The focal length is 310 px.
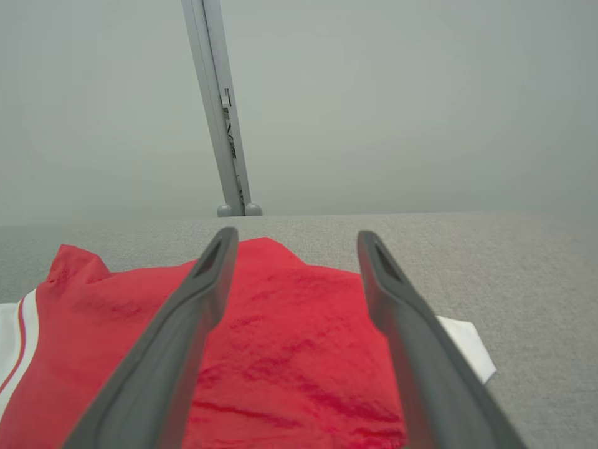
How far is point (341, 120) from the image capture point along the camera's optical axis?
2.002ft

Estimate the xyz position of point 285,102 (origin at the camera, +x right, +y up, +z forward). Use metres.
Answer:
(-0.027, 0.243, 0.603)

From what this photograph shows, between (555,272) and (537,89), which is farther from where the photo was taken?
(537,89)

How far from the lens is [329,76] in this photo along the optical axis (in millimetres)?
569

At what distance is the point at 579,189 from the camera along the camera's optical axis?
626mm

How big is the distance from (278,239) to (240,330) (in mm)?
175

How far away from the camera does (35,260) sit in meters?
0.368

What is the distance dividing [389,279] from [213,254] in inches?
2.08

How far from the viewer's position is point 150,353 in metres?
0.063

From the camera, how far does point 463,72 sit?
54.2 centimetres

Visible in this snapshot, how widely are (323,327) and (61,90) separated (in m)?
0.754

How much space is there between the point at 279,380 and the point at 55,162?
32.02 inches

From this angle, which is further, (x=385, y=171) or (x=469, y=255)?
(x=385, y=171)

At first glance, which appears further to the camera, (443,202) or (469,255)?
(443,202)

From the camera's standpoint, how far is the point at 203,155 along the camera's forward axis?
67.6cm

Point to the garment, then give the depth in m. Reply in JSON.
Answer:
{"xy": [289, 349], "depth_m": 0.193}

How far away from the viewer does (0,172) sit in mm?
737

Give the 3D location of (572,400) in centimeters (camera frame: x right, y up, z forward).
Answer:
(17.5, -11.2, 18.5)
